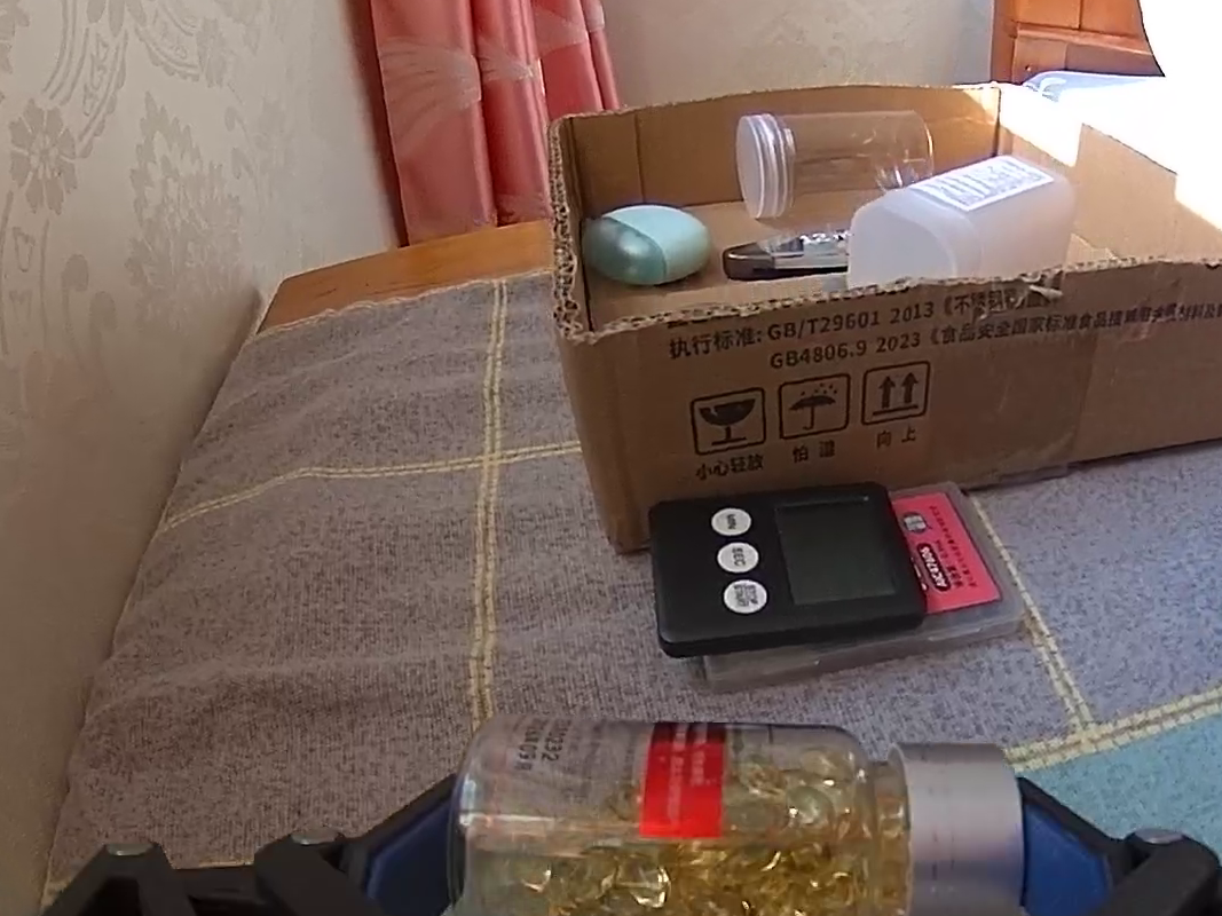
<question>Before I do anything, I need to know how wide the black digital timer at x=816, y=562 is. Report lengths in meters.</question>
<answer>Best guess: 0.069 m.</answer>
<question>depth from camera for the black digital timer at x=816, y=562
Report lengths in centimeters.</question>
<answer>Roughly 22.9 cm from the viewpoint.</answer>
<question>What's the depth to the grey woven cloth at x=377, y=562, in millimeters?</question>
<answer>Close to 256 mm.</answer>
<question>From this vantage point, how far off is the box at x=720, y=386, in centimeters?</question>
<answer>Somewhere near 22.2 cm.</answer>
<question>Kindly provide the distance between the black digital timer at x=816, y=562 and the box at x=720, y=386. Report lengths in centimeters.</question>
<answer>5.3 cm</answer>
